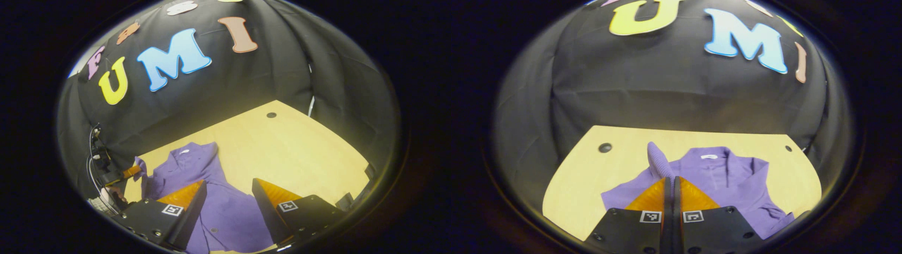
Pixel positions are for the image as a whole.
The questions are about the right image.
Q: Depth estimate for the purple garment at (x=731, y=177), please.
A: 285 millimeters
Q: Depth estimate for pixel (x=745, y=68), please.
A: 358 millimeters
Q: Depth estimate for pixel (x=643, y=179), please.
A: 263 millimeters
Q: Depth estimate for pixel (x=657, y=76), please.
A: 416 millimeters
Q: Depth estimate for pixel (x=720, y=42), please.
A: 307 millimeters
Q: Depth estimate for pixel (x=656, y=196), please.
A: 88 millimeters
